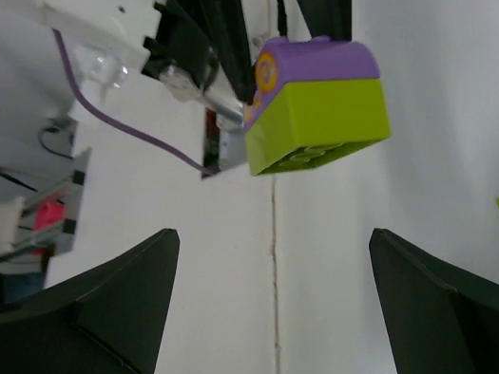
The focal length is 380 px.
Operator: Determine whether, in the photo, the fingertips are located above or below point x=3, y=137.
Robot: below
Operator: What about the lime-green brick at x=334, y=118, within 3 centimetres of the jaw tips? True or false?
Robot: false
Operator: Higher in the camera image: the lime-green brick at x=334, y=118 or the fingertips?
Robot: the lime-green brick at x=334, y=118
